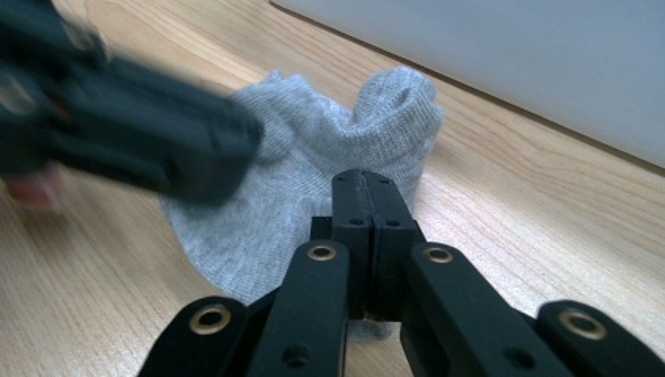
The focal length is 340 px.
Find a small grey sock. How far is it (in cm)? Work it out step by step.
Position in the image: (240, 237)
Edge pixels: (178, 236), (431, 85)
Size in the image = sqrt((431 - 178)**2 + (236 - 85)**2) = 295 px
Actual size ~ 8.9 cm
Distance = focal length * actual size / size in the image = 340 * 8.9 / 295 = 10.3 cm
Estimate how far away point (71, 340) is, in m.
0.11
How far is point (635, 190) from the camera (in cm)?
12.1
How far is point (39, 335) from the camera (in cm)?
10.8
